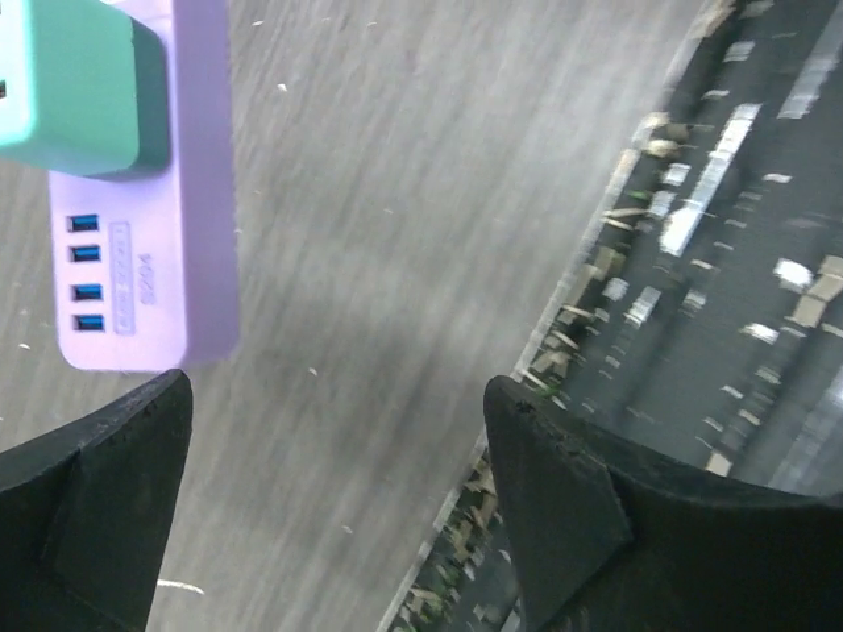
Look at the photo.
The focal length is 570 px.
- Distance from the end of the fingers to the teal plug @ (x=57, y=71), please. Answer in cm.
- About 9.9 centimetres straight-line.
